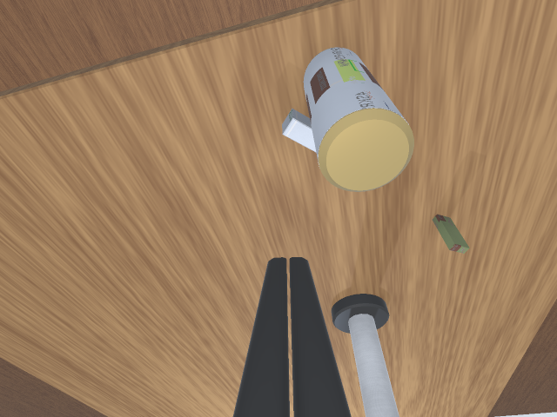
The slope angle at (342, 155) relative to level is 0°.
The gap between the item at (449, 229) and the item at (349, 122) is 19 cm.
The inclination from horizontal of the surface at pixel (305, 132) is 1°.
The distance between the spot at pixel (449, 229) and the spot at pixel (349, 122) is 26 cm.
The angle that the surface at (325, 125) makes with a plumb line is 1°.
